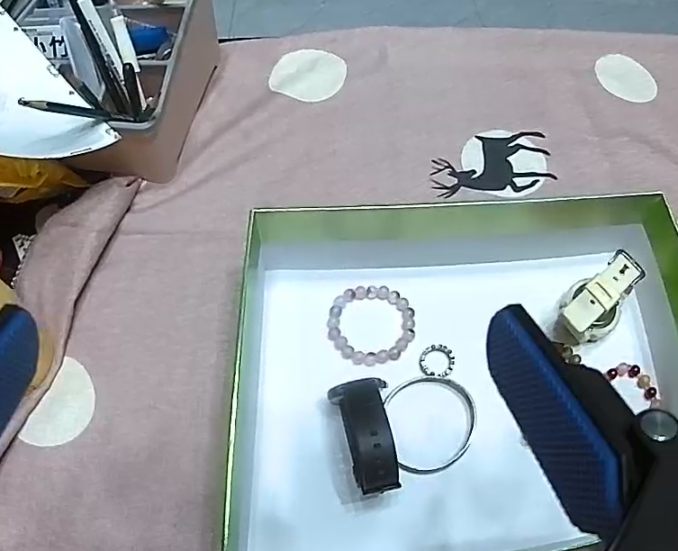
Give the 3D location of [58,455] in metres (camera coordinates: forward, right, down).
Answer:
(0.312, -0.172, 0.125)

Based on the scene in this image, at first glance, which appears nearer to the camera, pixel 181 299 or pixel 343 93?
pixel 181 299

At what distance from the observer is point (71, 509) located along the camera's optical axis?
0.296m

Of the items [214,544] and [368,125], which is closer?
[214,544]

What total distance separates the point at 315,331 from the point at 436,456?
0.113 metres

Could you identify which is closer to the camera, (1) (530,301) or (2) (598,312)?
(2) (598,312)

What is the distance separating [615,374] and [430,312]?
0.137 meters

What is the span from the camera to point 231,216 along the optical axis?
0.404 m

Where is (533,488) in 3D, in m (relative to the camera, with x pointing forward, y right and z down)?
(0.310, 0.121, 0.135)

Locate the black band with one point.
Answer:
(369, 436)

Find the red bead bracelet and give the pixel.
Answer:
[635,382]

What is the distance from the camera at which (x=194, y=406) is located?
33.5 cm

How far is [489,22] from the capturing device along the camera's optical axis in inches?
48.16

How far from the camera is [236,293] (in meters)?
0.374

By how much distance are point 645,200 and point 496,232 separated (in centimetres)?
10.7

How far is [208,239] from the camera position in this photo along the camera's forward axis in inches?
15.51

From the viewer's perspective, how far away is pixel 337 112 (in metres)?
0.456

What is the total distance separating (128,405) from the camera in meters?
0.333

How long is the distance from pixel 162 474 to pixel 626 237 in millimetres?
349
